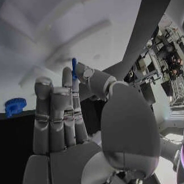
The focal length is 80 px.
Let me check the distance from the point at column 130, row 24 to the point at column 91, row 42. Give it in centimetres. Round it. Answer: 8cm
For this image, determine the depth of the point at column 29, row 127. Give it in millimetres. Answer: 575mm
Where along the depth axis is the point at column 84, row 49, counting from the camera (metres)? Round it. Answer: 0.12m
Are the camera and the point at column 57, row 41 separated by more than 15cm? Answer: no
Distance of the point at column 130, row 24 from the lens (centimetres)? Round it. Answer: 11cm
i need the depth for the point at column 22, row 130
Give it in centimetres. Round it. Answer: 48cm
